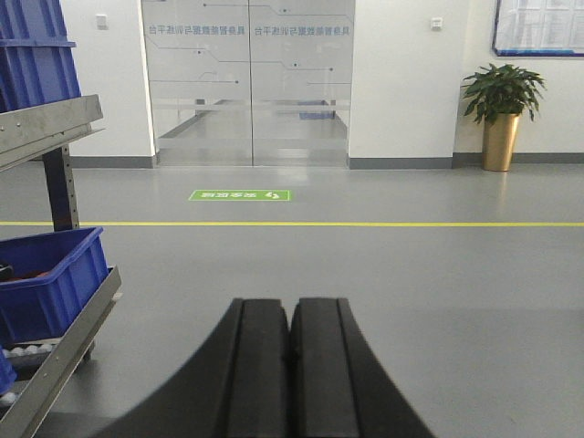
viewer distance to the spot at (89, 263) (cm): 125
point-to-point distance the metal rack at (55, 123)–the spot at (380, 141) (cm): 331
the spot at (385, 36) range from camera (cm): 377
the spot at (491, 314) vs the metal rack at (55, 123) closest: metal rack at (55, 123)
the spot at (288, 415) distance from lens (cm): 9
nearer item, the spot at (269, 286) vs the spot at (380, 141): spot at (269, 286)
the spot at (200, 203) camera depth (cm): 313
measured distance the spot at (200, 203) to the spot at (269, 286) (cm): 130
